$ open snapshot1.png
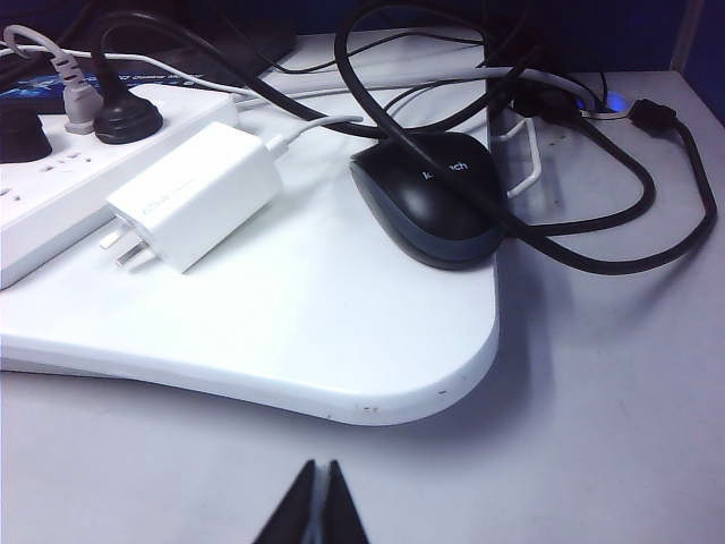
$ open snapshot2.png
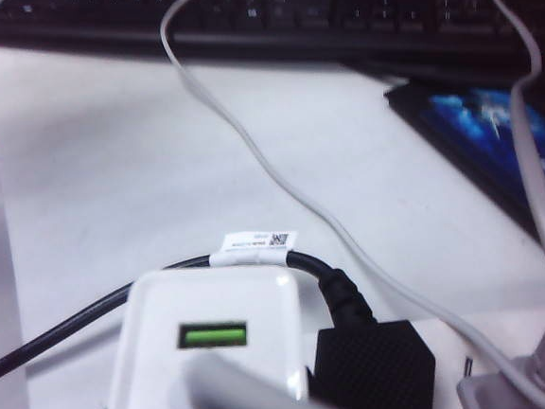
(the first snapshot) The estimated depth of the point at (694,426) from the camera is 22.6cm.
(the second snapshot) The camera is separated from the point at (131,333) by 7.8cm.
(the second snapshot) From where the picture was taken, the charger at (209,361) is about 7.2cm away.
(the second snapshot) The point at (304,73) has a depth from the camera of 32.7cm.
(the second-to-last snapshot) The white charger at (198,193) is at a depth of 23.4cm.
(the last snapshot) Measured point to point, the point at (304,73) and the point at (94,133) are 15.7cm apart.
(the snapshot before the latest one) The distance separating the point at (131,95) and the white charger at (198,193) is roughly 10.9cm.
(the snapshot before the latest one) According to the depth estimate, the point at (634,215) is 35.2cm from the camera.
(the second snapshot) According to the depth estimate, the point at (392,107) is 29.4cm from the camera.
